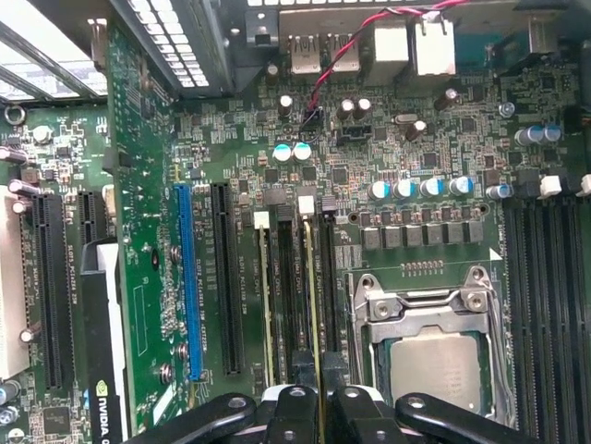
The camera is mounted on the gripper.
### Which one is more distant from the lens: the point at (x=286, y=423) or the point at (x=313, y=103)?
the point at (x=313, y=103)

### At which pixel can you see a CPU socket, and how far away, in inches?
(x=434, y=371), 6.9 inches

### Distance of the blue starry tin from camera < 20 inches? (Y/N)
not visible

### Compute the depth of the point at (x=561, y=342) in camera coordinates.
7.2 inches

